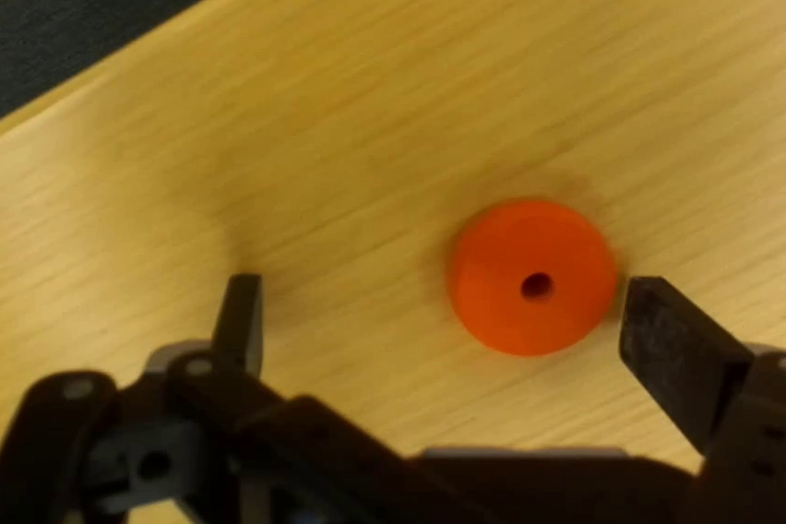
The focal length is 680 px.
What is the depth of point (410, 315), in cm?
16.6
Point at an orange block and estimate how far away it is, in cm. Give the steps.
Position in the image: (507, 256)
Edges: (460, 322), (597, 230)
Span in the image = √((597 − 460)² + (322 − 230)²) = 165 px
Real span ≈ 3.7 cm
Depth = focal length × real span / span in the image = 680 × 3.7 / 165 = 15.2 cm
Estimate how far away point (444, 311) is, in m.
0.17
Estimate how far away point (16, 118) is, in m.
0.15
